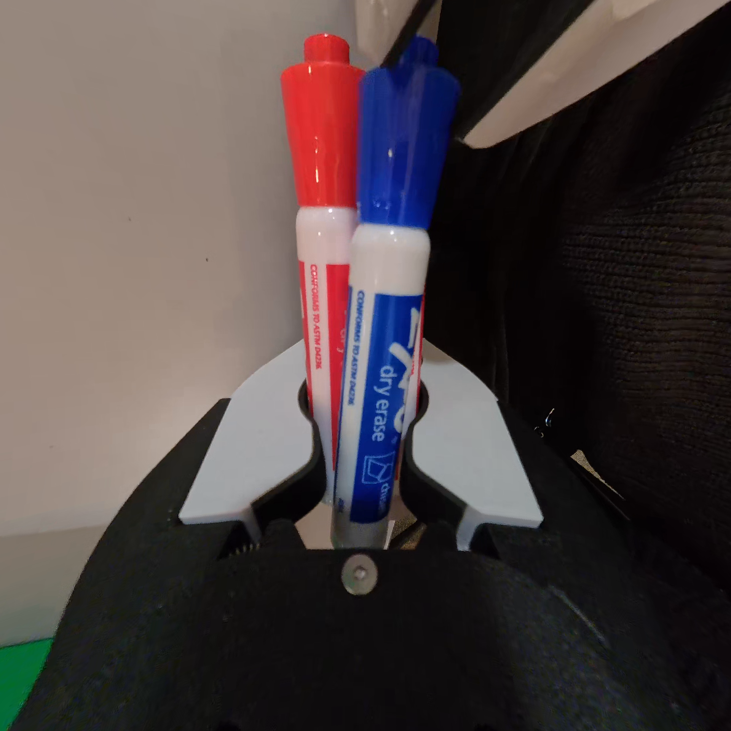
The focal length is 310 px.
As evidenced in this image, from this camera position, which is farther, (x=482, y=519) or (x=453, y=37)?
(x=453, y=37)

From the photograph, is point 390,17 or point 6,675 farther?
point 6,675

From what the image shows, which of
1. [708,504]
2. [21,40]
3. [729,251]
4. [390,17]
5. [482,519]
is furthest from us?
[708,504]

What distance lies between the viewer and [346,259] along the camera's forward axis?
0.071m

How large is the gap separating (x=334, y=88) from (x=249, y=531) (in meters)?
0.088

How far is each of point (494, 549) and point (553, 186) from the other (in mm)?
226

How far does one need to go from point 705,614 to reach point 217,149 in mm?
324

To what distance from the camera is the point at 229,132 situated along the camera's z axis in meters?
0.113

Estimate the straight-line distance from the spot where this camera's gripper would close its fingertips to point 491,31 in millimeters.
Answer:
188

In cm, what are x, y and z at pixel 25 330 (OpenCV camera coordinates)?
(-13.5, -1.4, 12.2)

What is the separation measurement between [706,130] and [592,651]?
21.6cm

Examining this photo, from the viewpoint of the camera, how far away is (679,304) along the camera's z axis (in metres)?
0.151

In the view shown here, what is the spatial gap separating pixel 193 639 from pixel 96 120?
15.0cm

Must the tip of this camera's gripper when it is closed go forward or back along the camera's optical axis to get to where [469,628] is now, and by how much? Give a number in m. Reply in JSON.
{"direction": "back", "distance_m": 0.100}

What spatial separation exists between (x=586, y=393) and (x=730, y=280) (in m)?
0.090

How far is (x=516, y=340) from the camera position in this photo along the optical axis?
0.796 ft

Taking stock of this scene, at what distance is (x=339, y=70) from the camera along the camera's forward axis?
0.056m

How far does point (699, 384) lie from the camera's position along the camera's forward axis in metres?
0.154

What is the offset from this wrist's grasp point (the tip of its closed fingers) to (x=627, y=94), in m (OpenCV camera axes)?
(0.143, -0.137, 0.021)

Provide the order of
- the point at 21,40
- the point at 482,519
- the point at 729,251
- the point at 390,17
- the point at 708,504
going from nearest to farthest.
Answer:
the point at 390,17
the point at 482,519
the point at 21,40
the point at 729,251
the point at 708,504

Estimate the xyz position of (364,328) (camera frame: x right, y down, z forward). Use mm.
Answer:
(0, -8, 67)

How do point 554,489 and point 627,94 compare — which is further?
point 627,94

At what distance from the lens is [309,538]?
209 mm

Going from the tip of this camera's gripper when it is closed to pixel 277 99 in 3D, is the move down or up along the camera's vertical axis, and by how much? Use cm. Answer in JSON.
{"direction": "up", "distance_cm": 8.8}

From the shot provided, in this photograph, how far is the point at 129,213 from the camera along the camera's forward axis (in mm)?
115

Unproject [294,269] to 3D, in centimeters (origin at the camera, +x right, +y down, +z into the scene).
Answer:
(-3.2, -4.3, 13.7)

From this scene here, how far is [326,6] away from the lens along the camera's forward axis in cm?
10.5
